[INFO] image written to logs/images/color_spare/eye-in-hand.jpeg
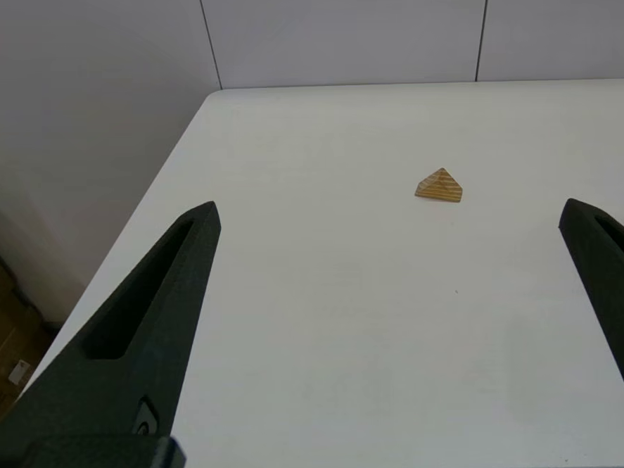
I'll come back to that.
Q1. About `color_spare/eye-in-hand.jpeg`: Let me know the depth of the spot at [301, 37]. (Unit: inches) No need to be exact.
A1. 26 inches

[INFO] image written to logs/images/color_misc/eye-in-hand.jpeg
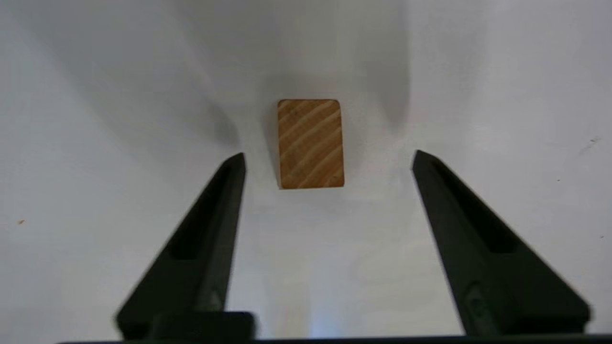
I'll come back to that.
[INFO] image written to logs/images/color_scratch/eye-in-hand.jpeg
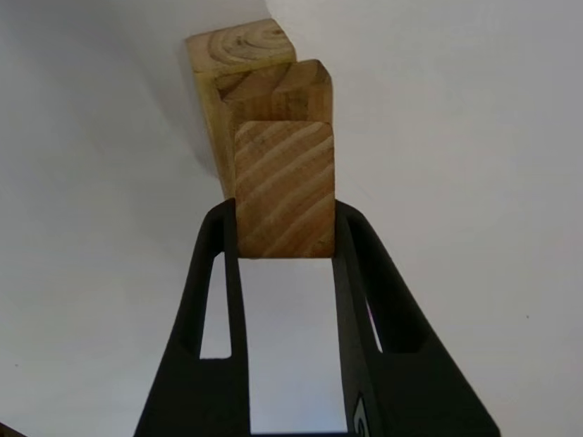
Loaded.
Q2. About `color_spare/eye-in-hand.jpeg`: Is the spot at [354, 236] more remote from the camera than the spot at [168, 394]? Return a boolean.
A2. True

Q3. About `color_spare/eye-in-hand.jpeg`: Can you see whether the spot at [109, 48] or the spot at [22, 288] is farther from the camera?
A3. The spot at [22, 288]

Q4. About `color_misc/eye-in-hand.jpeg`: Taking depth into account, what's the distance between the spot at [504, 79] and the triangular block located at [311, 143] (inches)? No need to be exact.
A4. 3 inches

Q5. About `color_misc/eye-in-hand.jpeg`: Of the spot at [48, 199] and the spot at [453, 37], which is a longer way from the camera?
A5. The spot at [48, 199]

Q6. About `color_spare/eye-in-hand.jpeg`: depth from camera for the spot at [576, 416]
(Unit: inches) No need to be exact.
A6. 11 inches

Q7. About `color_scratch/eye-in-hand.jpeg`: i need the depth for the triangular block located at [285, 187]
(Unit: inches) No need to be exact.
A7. 4 inches

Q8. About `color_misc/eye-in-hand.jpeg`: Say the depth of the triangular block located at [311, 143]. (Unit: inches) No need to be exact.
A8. 5 inches

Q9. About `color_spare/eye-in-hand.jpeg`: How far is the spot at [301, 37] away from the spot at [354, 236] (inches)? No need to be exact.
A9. 15 inches

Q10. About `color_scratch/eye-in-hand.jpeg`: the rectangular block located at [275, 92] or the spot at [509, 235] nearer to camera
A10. The rectangular block located at [275, 92]

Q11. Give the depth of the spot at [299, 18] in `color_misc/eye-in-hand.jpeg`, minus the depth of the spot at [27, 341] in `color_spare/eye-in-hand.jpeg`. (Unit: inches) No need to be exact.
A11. -45 inches

